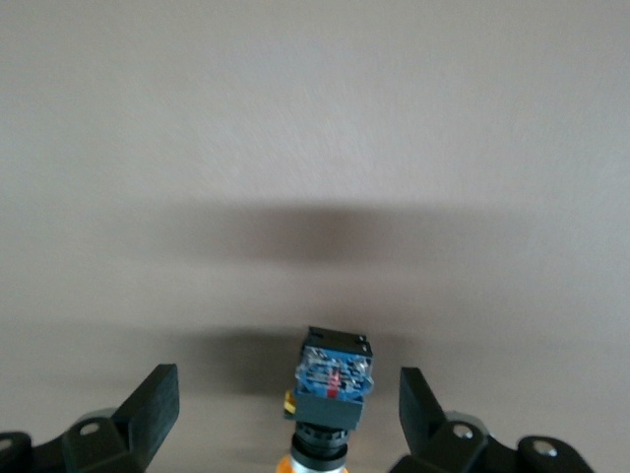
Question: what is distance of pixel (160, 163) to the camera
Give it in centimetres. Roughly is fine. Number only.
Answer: 20

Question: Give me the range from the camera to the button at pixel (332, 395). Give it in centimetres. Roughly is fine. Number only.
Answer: 18

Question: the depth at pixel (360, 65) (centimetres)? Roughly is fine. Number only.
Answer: 19

